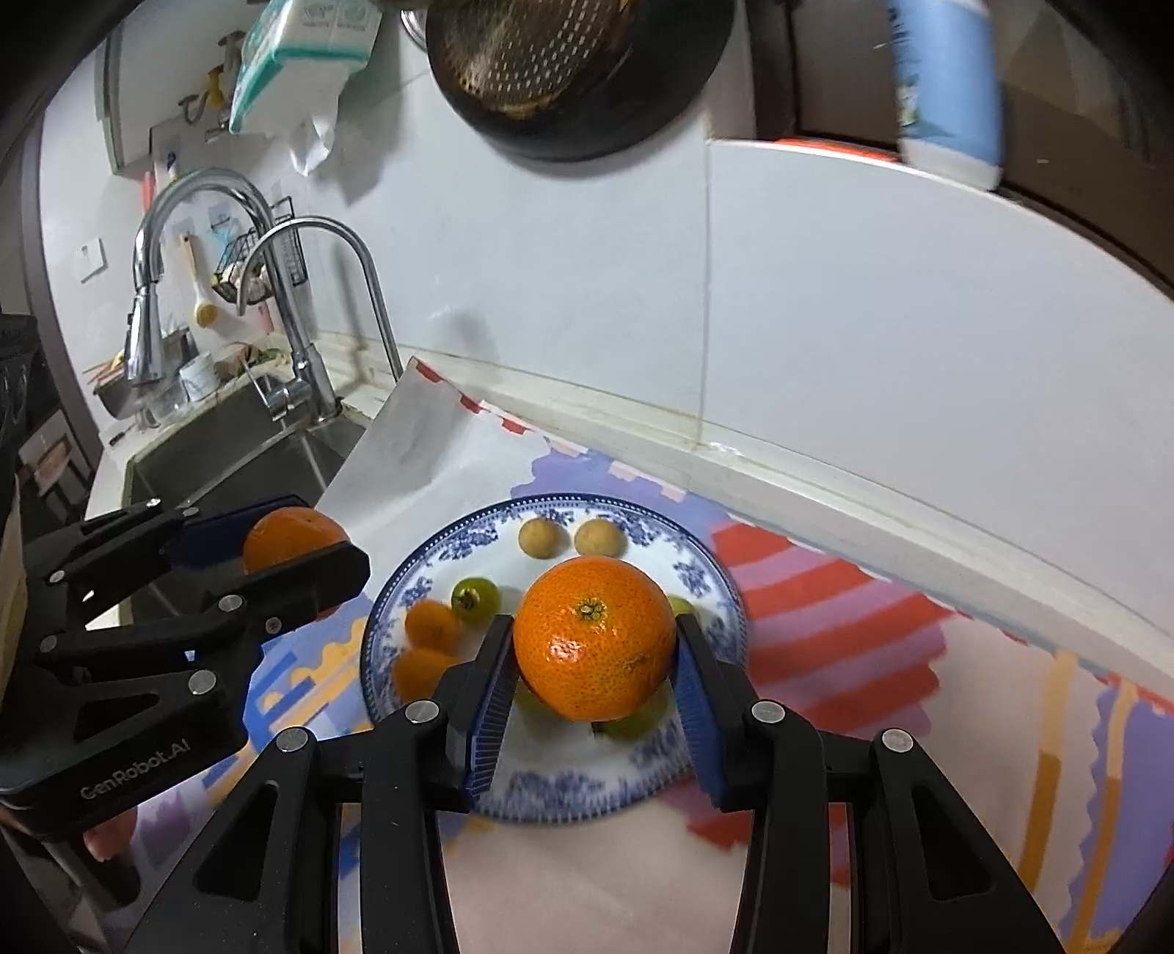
What's the z-distance of the blue-patterned white plate near (556, 770) from the camera in millimeters? Roughly is fine. Answer in JSON. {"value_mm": 182}
i wonder if the small orange fruit near (593, 624) is wider than 25 millimeters
Answer in JSON. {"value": true}
distance the blue-patterned white plate near (556, 770) and the small orange fruit near (593, 624)
Measure in millimeters. Roughly is fine. Answer in JSON. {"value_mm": 128}
